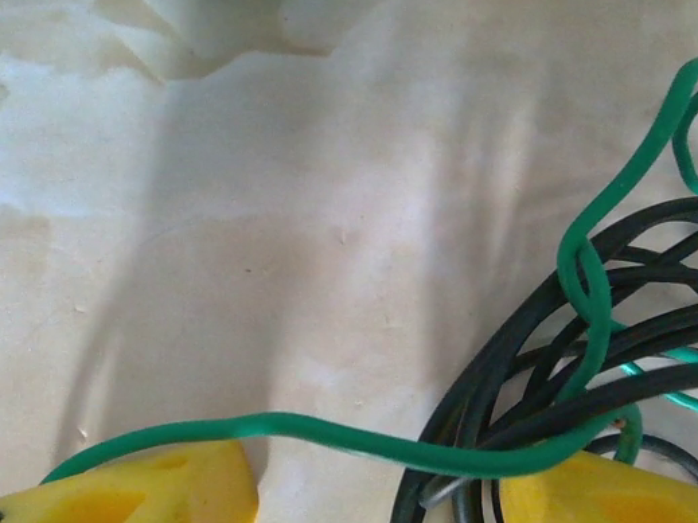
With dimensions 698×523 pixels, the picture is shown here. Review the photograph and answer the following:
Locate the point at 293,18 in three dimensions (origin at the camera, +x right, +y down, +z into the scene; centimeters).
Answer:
(-1.2, -5.1, 11.2)

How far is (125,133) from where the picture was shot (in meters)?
0.10

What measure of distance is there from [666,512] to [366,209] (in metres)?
0.07

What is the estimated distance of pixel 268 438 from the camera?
0.311ft

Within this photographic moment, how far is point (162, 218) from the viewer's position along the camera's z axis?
0.10m

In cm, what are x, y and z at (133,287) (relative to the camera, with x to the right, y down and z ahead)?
(-3.8, 0.5, 9.5)

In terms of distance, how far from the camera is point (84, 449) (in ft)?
0.29

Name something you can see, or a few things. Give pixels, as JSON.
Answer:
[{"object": "green cable", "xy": [344, 430]}]

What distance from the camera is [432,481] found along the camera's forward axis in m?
0.09

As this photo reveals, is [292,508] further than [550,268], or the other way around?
[550,268]

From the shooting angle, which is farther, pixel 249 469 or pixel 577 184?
pixel 577 184

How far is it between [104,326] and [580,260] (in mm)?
81

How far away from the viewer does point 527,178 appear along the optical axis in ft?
0.39

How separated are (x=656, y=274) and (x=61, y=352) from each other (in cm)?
11.5

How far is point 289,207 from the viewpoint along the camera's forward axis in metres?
0.10

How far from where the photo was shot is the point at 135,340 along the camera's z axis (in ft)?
0.31

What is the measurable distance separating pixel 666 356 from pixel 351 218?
7.5 centimetres
